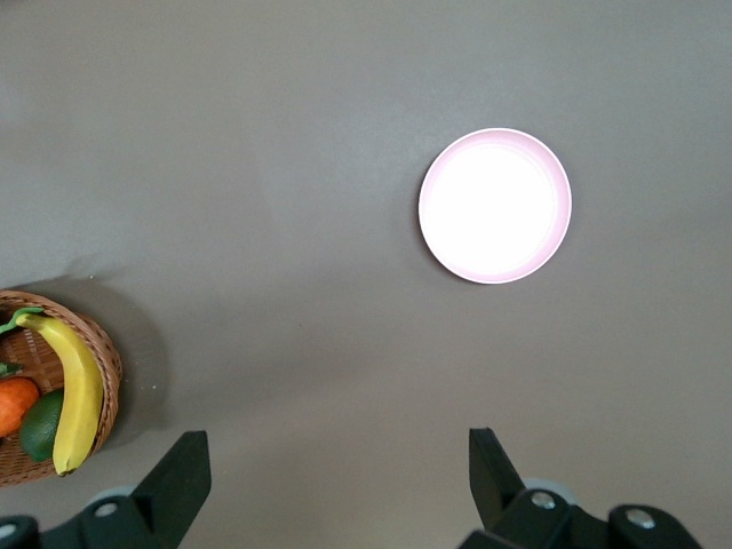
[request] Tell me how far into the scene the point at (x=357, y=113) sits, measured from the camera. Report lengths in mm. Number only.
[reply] 567
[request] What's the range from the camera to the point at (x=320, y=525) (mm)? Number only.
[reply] 646
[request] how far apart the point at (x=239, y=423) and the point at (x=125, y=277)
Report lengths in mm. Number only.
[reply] 254
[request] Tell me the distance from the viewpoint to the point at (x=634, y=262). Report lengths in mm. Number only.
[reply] 603
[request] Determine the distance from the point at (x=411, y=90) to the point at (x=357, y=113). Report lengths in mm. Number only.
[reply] 75
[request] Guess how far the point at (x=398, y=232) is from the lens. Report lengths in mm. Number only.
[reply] 590
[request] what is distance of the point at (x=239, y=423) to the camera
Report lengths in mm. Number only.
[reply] 621
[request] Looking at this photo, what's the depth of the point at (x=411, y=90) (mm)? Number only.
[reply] 565
